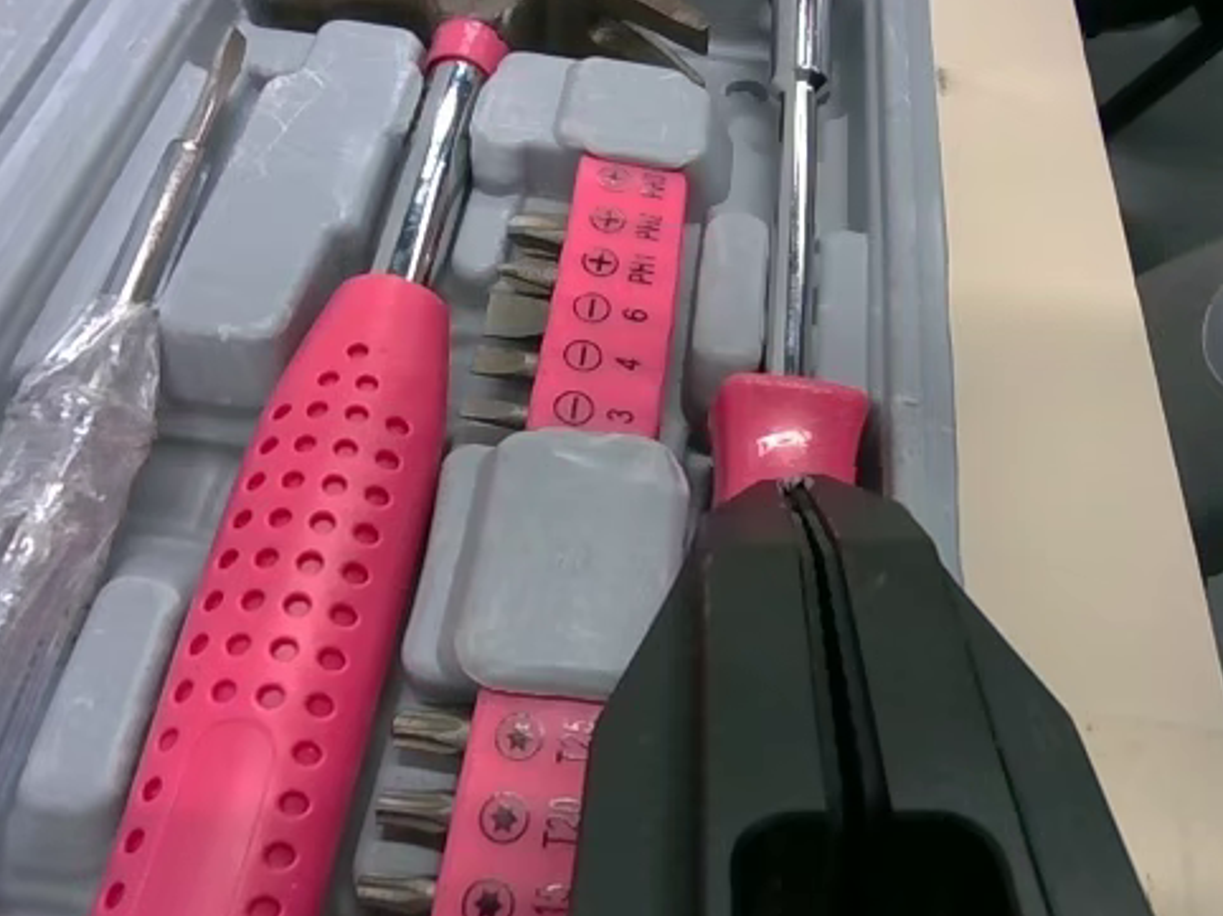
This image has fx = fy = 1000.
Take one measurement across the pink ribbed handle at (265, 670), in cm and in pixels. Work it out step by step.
True size: about 2.0 cm
Edge pixels: (180, 640), (374, 708)
Size in pixels = sqrt((374 - 180)^2 + (708 - 640)^2) = 206 px
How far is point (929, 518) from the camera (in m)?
0.112
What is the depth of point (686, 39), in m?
0.160
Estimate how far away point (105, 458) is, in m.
0.107
